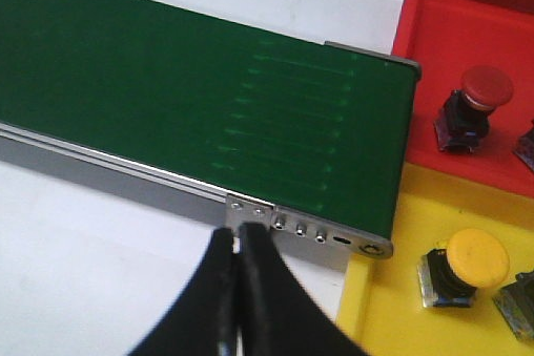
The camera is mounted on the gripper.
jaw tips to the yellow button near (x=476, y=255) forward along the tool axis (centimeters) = 17.3
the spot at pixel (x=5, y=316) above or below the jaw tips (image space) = below
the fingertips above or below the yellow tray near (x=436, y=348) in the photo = above
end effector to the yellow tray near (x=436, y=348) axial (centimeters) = 18.4
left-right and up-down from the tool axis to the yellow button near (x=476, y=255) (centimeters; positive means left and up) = [-14.2, -11.5]
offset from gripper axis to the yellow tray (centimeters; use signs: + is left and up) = [-13.2, -19.6]
